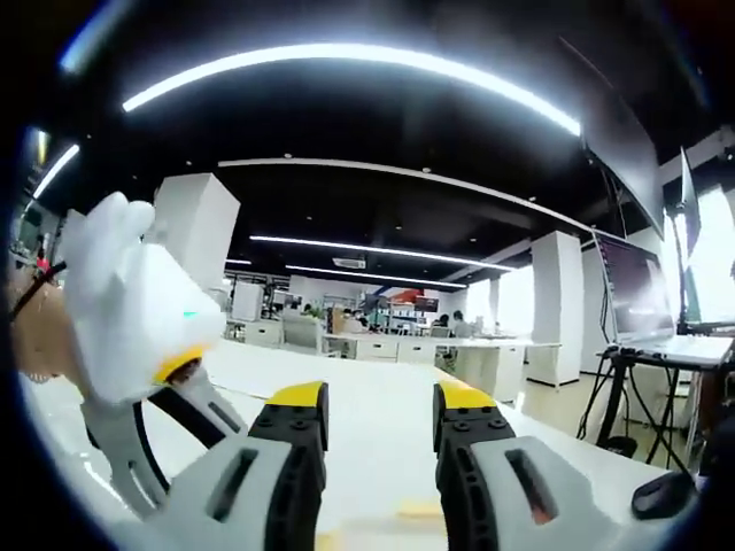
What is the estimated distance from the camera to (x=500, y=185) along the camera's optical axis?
2.83 metres

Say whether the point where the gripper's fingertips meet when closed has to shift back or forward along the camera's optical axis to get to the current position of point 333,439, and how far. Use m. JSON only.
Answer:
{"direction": "forward", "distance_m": 0.191}

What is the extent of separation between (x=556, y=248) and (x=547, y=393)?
2.40 meters

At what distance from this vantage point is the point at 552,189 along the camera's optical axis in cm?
262.1

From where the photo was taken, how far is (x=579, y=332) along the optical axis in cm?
307.8

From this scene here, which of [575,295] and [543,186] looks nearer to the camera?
[543,186]

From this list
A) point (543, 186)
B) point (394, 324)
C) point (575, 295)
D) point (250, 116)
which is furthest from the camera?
point (394, 324)

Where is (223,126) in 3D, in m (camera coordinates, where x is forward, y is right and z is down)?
(1.943, -1.840, -1.781)

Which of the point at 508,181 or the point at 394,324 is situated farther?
the point at 394,324

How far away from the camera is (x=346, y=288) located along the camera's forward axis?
492.9 cm

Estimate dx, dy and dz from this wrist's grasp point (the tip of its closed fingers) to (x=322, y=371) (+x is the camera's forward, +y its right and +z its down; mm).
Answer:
(666, -221, 267)

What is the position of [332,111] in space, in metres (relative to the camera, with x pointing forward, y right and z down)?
(1.967, -0.492, -1.682)

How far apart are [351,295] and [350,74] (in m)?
4.01

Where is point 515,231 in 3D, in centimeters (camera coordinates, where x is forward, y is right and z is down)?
(389.9, 244.1, -88.8)

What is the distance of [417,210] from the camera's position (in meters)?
3.69

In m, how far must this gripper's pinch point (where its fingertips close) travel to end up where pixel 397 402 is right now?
0.49

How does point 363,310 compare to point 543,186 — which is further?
point 363,310

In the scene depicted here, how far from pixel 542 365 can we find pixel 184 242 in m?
5.59

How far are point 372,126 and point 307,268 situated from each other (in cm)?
330.2

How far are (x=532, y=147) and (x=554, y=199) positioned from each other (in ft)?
3.94

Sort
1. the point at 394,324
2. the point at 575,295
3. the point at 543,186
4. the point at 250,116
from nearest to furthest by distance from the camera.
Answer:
the point at 250,116
the point at 543,186
the point at 575,295
the point at 394,324

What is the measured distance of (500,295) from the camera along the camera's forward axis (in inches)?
206.22

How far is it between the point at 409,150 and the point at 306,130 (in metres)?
1.19

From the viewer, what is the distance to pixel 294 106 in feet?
6.07

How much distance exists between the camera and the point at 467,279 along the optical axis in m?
5.12

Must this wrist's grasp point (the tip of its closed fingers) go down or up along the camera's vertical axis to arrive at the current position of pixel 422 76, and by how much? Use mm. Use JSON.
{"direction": "up", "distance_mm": 1785}

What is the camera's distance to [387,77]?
5.073ft
